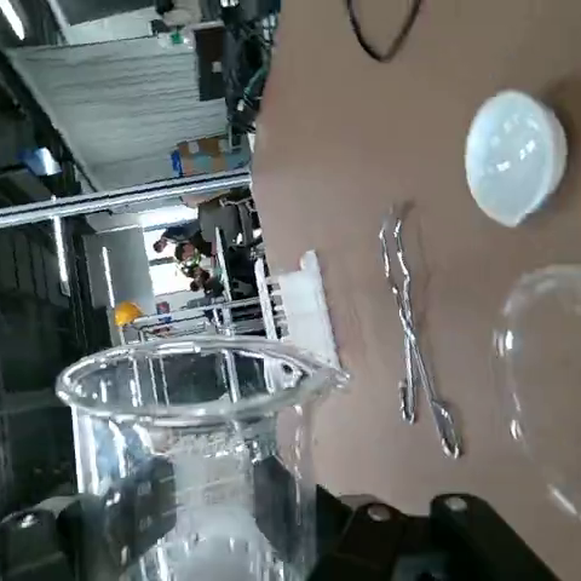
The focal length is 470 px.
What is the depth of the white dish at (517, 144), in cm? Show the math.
Physical span ~ 6.4 cm
Edge pixels: (479, 205), (545, 106)
Span in pixels = sqrt((545 - 479)**2 + (205 - 106)**2) = 119 px
Distance = focal length * physical span / span in pixels = 470 * 6.4 / 119 = 25.3 cm
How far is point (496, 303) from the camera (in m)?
0.32
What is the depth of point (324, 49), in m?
0.57
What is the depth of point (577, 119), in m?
0.23
